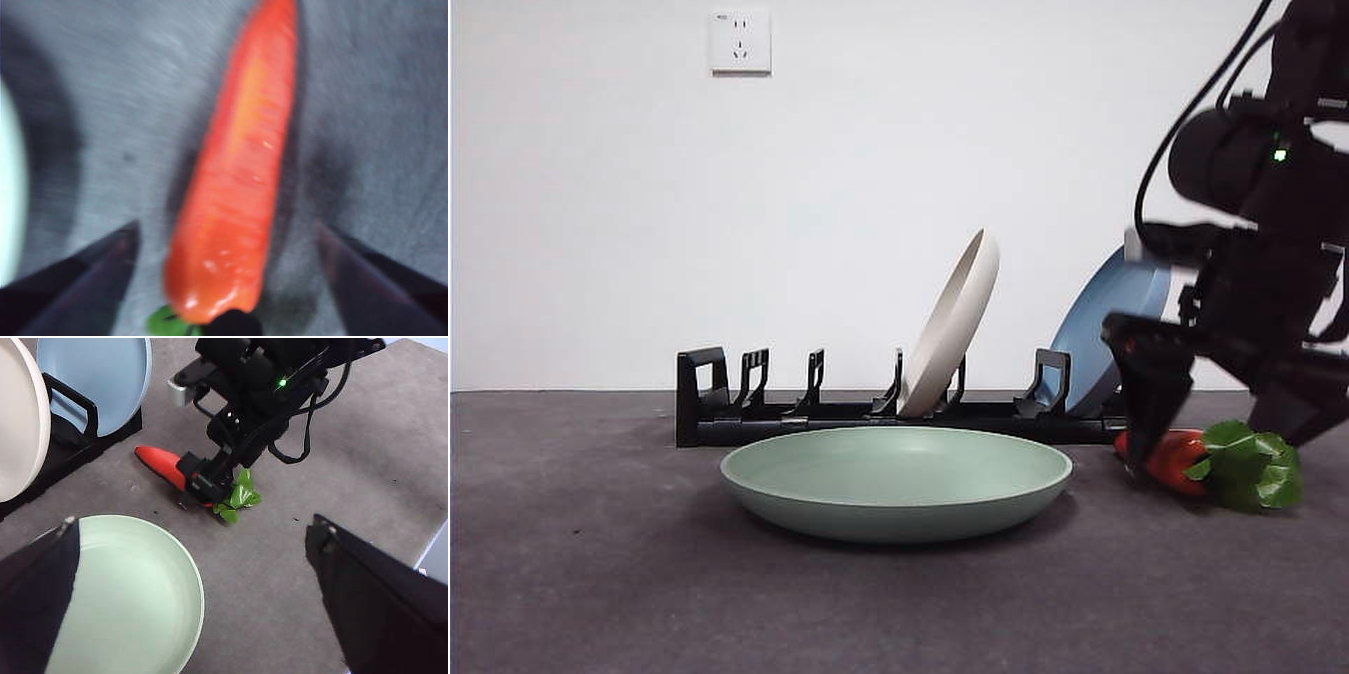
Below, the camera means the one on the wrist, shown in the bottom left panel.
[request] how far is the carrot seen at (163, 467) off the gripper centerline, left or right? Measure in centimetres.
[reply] 4.0 left
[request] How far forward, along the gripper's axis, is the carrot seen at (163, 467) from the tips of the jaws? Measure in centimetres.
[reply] 39.9
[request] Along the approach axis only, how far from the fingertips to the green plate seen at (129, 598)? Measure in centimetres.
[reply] 25.0
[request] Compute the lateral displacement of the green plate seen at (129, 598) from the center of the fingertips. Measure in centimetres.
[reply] 6.5 left
